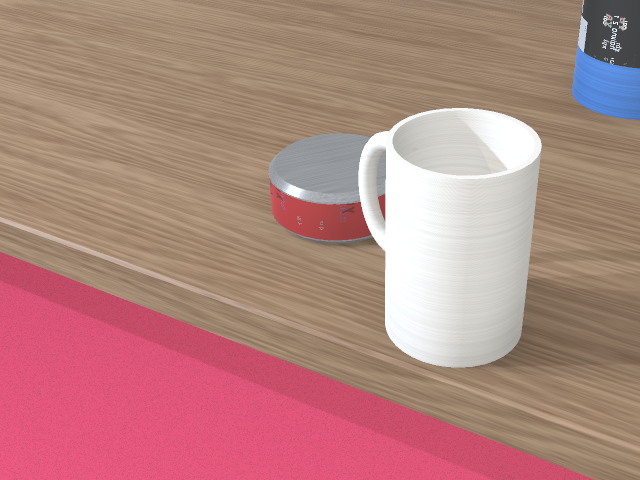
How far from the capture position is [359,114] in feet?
2.324

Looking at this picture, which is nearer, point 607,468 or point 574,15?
point 607,468

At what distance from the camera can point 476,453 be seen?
5.064 feet

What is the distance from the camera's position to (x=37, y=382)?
5.669 feet

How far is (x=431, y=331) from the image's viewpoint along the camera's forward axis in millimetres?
455

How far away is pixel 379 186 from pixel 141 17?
17.82 inches

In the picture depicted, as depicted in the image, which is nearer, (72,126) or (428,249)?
(428,249)

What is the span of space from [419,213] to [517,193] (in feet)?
0.146

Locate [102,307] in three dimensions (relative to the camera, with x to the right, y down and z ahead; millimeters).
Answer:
(-446, 139, 1915)

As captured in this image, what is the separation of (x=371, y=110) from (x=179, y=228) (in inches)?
8.08

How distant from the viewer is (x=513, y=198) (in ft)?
1.368

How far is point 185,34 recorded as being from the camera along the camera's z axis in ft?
2.830

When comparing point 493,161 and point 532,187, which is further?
point 493,161

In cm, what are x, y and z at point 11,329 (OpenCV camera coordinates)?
(-61.6, 17.9, 186.4)

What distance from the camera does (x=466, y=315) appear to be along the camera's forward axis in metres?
0.446

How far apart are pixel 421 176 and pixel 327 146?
0.608ft

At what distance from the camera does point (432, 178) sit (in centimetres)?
41.0

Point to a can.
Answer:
(323, 188)
